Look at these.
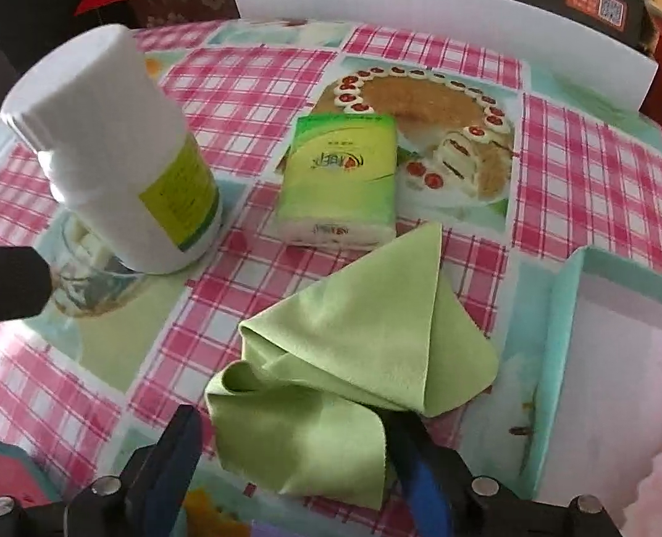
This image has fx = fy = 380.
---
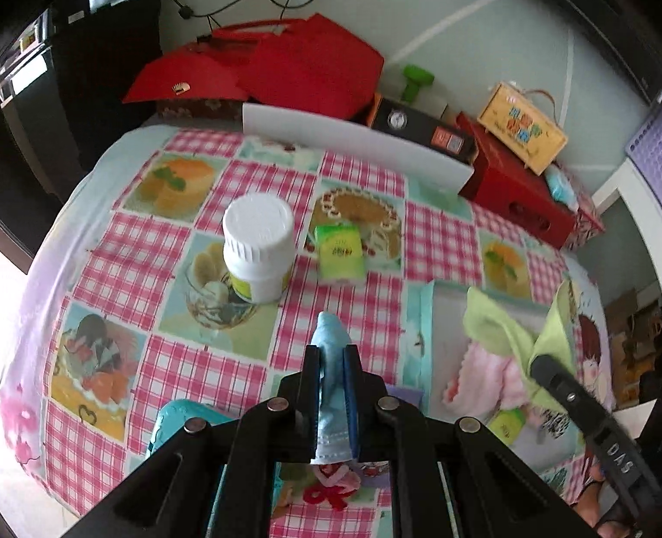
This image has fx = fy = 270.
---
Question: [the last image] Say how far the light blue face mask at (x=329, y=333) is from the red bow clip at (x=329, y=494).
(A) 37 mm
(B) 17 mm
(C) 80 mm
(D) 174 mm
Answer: (D)

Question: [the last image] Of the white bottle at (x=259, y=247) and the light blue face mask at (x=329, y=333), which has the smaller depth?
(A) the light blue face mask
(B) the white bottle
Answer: (A)

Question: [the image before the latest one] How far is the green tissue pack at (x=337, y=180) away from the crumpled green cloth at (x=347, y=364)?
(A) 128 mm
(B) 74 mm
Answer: (B)

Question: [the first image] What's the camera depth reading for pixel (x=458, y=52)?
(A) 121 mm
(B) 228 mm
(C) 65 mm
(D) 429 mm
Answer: (B)

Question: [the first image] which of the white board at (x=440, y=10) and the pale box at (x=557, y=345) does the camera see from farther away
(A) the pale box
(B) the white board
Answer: (B)

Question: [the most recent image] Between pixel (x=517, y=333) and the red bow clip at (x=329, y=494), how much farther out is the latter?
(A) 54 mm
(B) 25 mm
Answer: (B)

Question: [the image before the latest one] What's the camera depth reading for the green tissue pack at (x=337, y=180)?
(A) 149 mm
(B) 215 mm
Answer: (A)

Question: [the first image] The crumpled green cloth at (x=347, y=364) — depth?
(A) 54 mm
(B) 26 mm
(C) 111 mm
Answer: (C)

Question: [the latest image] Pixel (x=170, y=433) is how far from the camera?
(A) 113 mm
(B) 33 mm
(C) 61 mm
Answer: (A)

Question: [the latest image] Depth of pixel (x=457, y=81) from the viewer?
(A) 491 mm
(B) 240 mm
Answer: (A)

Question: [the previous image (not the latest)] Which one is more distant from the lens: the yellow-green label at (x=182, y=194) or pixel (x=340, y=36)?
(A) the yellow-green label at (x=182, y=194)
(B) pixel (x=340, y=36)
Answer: (B)

